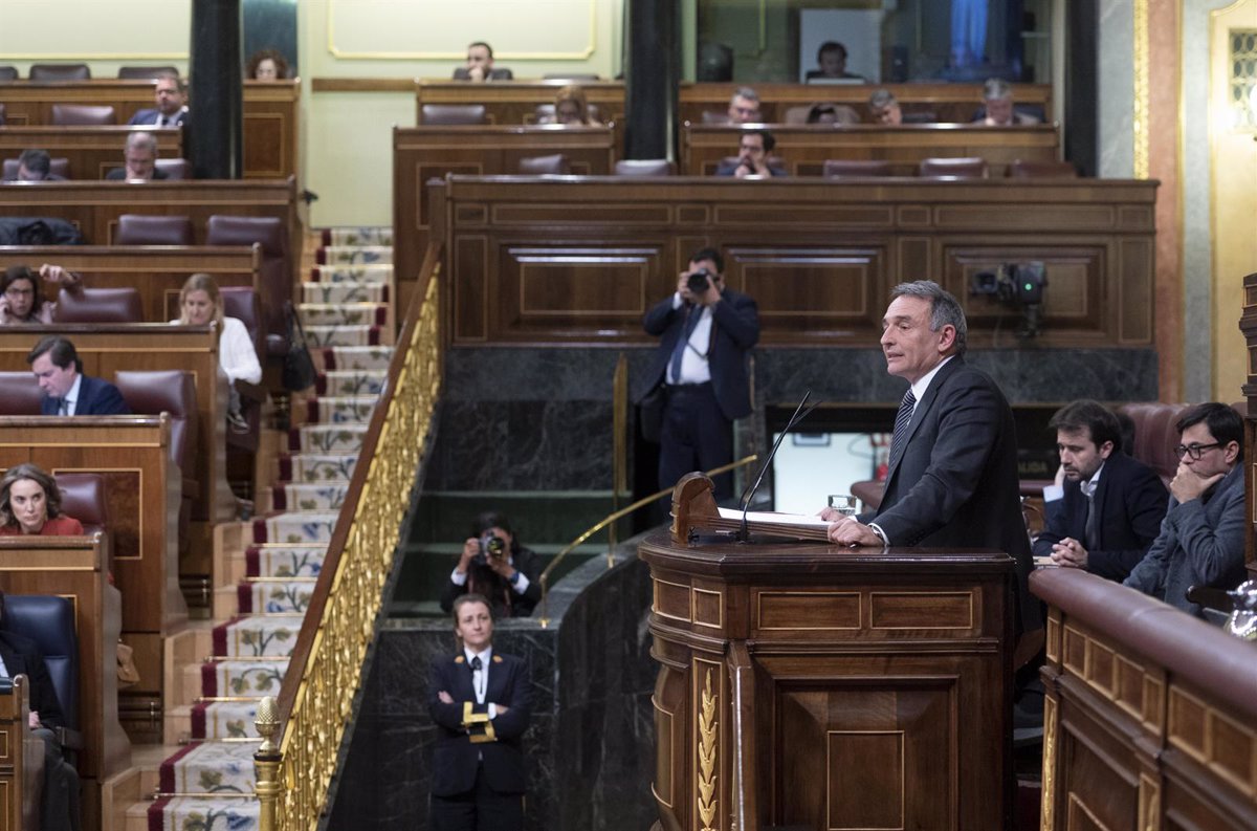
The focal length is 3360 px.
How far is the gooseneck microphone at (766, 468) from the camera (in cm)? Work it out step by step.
Edge pixels: (810, 391), (736, 534)
Actual size parallel to the image plane ≈ 31.0 cm
Size in pixels = √((810 - 736)² + (534 - 391)²) = 161 px
Distance = focal length · actual size / size in pixels = 3360 · 31.0 / 161 = 647.0 cm
